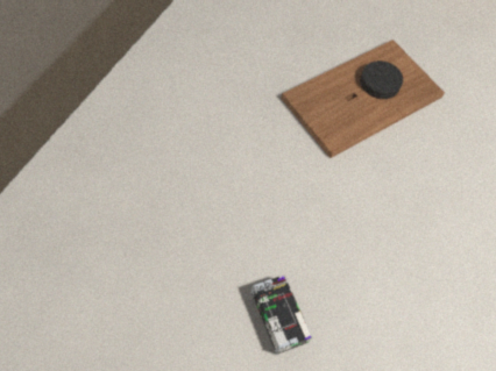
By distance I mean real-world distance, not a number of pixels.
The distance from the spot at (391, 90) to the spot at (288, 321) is 261 millimetres.
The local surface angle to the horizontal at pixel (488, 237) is 0 deg.
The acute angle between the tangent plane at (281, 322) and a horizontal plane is 0 deg.
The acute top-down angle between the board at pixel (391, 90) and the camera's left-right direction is 34 deg.
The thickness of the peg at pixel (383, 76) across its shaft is 41 millimetres.
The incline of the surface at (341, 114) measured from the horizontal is 0 deg.
